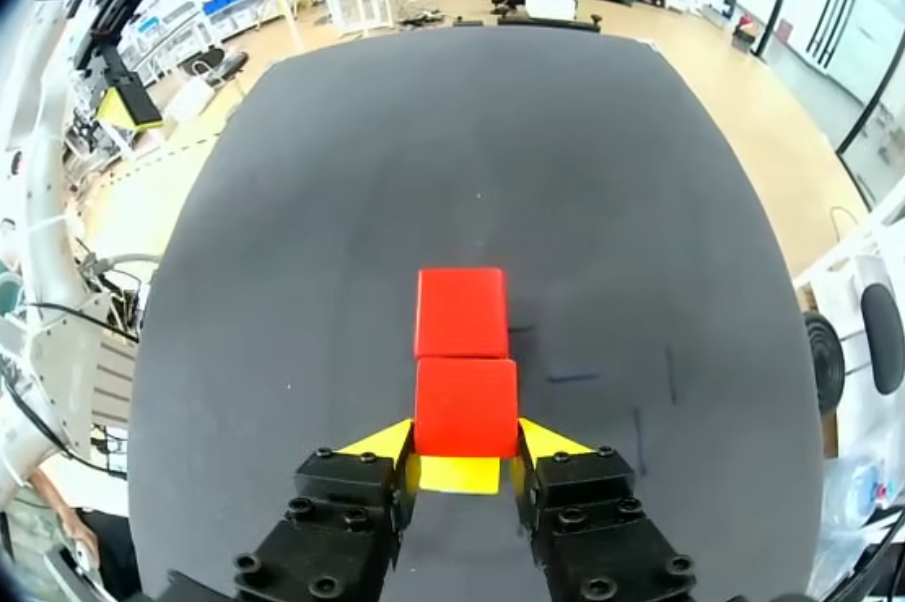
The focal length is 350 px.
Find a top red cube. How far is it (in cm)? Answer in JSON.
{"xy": [461, 301], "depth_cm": 11.1}
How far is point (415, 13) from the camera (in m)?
1.829
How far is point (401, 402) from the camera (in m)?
0.212
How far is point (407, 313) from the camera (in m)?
0.237
